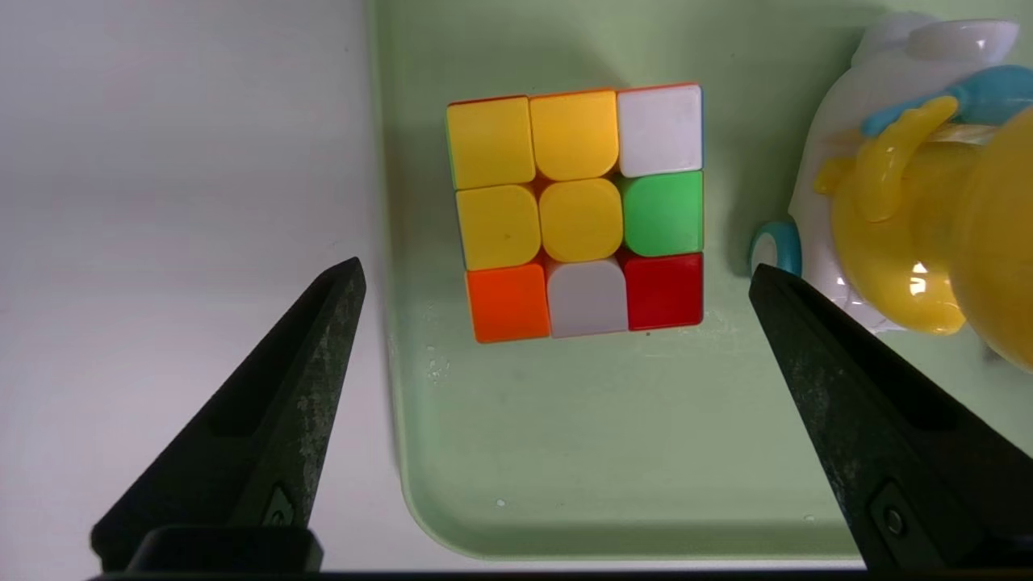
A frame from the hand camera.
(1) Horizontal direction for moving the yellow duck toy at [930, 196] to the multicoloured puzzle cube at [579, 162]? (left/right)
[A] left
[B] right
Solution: A
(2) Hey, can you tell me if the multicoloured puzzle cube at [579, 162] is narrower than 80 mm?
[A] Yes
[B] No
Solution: A
